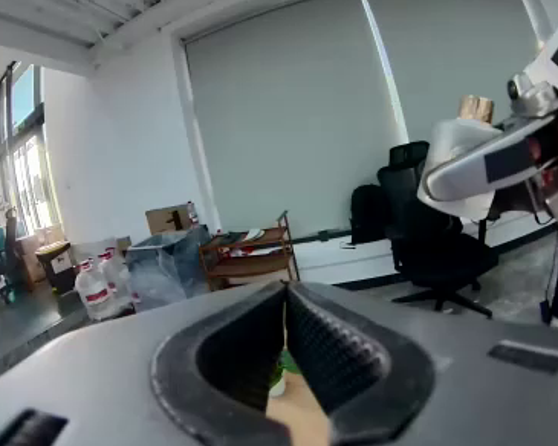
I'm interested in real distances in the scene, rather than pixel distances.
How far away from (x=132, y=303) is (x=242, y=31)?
288.4 centimetres

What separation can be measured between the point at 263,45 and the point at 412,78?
1.35 meters

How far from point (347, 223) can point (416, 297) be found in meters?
0.83

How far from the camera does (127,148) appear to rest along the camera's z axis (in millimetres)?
2087

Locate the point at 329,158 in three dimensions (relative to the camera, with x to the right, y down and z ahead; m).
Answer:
(0.430, -0.541, 1.874)

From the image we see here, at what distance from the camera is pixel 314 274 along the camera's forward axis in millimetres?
2024

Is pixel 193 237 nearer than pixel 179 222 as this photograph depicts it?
Yes

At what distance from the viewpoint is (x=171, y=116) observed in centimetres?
185.9

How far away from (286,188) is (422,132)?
4.209 ft

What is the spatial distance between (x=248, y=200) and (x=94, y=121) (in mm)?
2096

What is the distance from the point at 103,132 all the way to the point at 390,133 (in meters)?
2.99

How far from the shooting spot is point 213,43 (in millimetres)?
1750

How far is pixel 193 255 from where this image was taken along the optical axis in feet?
5.93

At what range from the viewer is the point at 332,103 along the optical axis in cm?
172.2

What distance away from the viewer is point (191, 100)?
6.403 ft

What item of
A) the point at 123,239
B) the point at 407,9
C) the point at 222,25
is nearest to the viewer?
the point at 407,9

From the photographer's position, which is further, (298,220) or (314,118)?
(298,220)

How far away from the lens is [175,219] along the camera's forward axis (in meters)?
2.02

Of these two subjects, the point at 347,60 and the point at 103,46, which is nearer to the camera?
the point at 347,60

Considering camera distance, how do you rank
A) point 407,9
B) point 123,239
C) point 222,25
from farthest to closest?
1. point 123,239
2. point 222,25
3. point 407,9

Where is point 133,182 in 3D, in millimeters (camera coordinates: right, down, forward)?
(-1519, -365, 2180)

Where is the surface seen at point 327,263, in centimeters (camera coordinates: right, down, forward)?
(40.8, 34.8, 196.5)

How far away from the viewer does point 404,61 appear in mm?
1485
